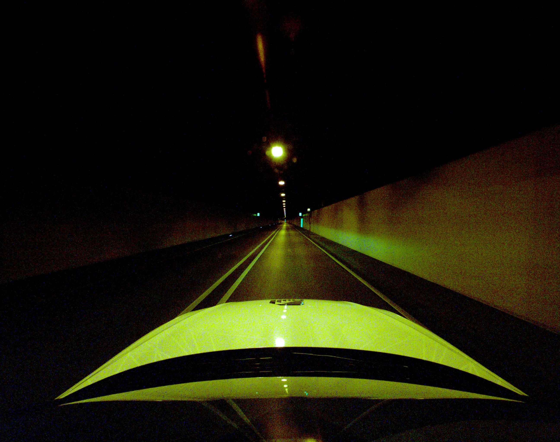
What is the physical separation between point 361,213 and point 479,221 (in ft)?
18.5

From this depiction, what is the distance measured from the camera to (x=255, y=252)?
10.1m

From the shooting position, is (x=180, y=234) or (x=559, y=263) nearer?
(x=559, y=263)

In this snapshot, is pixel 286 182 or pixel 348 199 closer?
pixel 348 199

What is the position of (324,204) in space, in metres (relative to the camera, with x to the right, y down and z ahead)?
(3.58, -1.36, 18.65)

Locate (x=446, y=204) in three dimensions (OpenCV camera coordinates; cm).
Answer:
(341, -32, 439)

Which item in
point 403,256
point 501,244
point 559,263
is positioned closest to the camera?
point 559,263

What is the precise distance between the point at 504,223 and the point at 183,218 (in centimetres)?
1329

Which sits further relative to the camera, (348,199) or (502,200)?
(348,199)

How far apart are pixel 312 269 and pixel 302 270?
0.33 m

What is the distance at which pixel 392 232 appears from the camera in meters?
6.60

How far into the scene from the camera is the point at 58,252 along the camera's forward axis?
570cm

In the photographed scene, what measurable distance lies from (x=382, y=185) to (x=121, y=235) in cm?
976

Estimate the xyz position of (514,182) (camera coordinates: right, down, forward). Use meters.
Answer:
(3.40, -0.55, 3.09)

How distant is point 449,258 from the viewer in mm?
4275

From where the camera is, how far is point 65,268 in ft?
19.3

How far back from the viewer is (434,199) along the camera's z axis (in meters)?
4.77

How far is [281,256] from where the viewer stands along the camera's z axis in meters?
9.02

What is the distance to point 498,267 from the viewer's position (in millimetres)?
3295

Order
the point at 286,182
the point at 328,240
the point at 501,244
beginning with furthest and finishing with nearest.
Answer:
the point at 286,182
the point at 328,240
the point at 501,244

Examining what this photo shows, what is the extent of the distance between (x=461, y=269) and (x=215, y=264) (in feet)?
22.4

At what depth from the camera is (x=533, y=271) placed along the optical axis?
9.28 ft

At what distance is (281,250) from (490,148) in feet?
28.0
